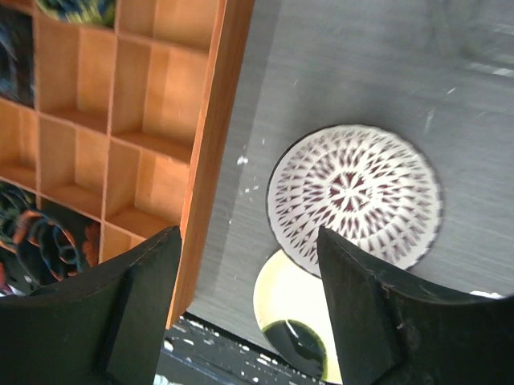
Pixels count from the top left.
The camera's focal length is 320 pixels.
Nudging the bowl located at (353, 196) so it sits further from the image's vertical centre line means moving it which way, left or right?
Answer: right
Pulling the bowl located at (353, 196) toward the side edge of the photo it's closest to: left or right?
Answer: right
